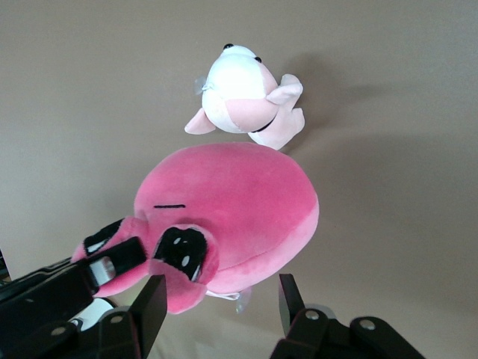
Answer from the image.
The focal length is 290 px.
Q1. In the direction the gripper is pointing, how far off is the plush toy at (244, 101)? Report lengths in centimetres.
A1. 21.0

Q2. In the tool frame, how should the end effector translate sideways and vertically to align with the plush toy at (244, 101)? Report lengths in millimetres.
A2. 17 right / 134 up

